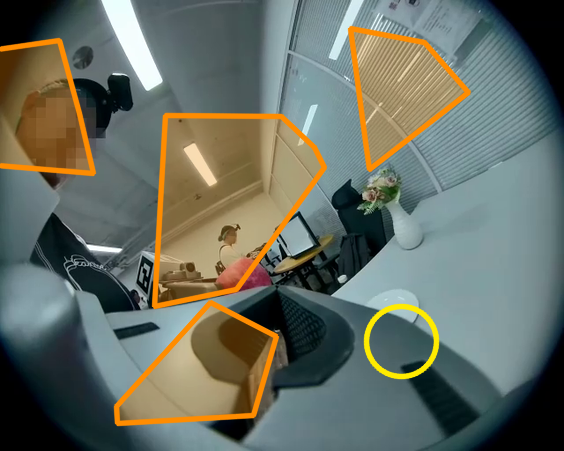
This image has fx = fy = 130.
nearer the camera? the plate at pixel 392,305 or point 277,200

plate at pixel 392,305

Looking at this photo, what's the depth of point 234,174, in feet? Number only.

11.4

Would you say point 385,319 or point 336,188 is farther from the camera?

point 336,188

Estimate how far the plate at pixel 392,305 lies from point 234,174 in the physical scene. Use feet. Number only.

12.9

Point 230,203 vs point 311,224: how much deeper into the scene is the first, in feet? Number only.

5.0

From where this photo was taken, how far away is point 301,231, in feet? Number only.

5.1

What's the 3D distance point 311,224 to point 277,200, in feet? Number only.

5.0

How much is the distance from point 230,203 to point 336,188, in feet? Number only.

11.2

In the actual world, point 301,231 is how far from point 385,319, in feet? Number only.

5.0

